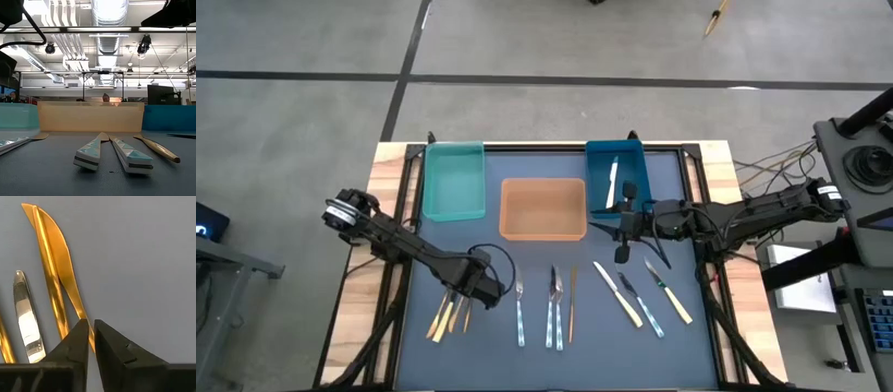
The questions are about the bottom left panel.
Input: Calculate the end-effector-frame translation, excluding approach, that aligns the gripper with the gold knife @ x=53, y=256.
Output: 2.4 cm left, then 4.0 cm up
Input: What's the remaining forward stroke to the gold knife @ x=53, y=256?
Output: 2.1 cm
